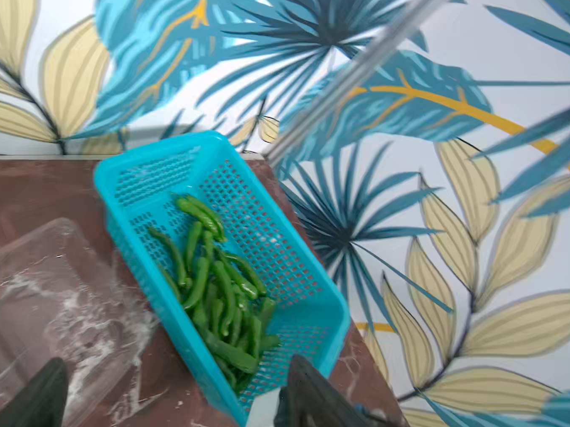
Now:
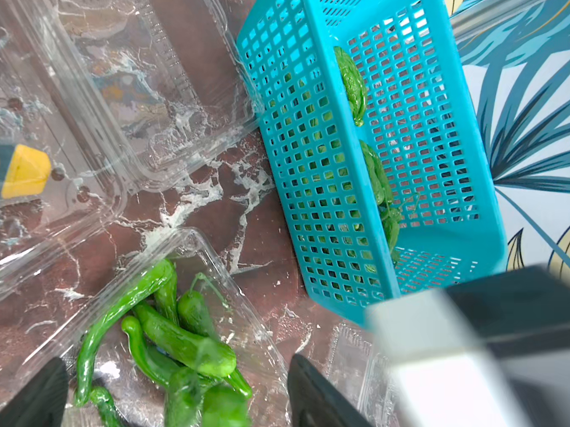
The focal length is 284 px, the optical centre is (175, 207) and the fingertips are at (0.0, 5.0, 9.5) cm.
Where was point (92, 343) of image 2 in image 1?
out of view
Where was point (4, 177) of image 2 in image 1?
out of view
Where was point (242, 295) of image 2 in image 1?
out of view
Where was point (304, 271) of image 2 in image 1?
[199, 384]
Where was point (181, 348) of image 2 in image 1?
out of view
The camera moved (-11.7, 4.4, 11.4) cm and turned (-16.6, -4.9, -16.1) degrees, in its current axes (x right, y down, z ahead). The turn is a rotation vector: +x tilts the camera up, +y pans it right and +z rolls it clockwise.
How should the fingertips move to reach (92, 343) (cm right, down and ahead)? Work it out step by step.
Same point in image 1: out of view, so can't triangulate
Depth ≈ 19.1 cm
Right of the camera ≈ -5.6 cm
Down from the camera ≈ 8.6 cm
From the fingertips = (right, down, depth) − fingertips = (-5.6, 8.6, 19.1) − (0.0, 5.0, 9.5) = (-5.6, 3.6, 9.6) cm
Between the fingers? no
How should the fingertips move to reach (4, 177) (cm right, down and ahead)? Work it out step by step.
Same point in image 1: out of view, so can't triangulate
Depth ≈ 16.8 cm
Right of the camera = (x − centre x) × depth ÷ focal length = (4 − 175) × 16.8 ÷ 284 = -10.1 cm
Down from the camera = (y − centre y) × depth ÷ focal length = (177 − 207) × 16.8 ÷ 284 = -1.8 cm
From the fingertips = (right, down, depth) − fingertips = (-10.1, -1.8, 16.8) − (0.0, 5.0, 9.5) = (-10.1, -6.8, 7.3) cm
Between the fingers? no
